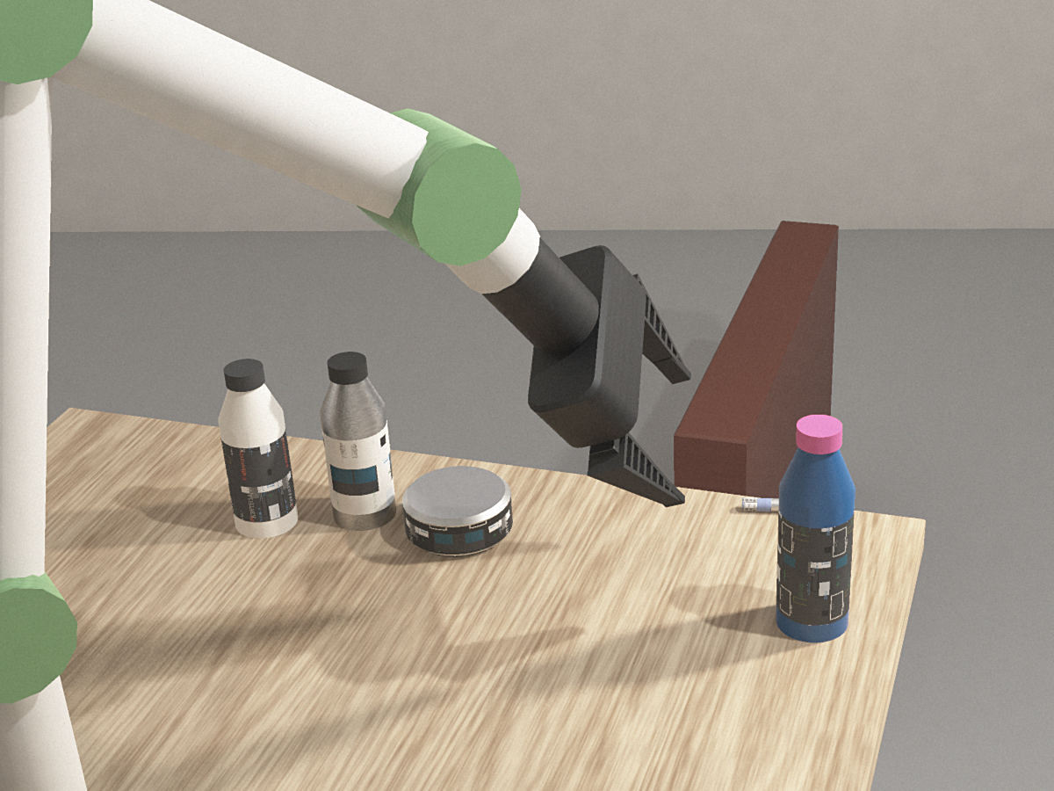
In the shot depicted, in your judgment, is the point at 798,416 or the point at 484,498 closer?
the point at 484,498

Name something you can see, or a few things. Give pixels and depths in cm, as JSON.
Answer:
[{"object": "bottle", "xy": [256, 453], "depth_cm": 125.4}]

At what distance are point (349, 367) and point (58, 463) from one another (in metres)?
0.33

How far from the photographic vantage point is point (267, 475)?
1266 mm

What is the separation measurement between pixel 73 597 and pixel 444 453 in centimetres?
199.9

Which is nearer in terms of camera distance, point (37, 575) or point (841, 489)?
point (37, 575)

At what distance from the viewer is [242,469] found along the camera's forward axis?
1.26 metres

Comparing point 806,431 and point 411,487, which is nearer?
point 806,431

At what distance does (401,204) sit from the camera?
0.88 meters

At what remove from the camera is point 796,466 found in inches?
42.95

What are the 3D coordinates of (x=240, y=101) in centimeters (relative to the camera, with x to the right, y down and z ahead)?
(-14.2, -14.6, 80.9)

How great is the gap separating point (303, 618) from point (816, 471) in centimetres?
39.0

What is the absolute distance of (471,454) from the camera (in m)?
3.21

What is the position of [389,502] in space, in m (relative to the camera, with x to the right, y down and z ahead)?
(-0.109, 0.085, 1.296)

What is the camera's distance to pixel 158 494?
1358 mm

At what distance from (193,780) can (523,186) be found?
3182 millimetres

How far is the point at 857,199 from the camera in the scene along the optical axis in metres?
4.04

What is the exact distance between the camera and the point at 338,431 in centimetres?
125.1
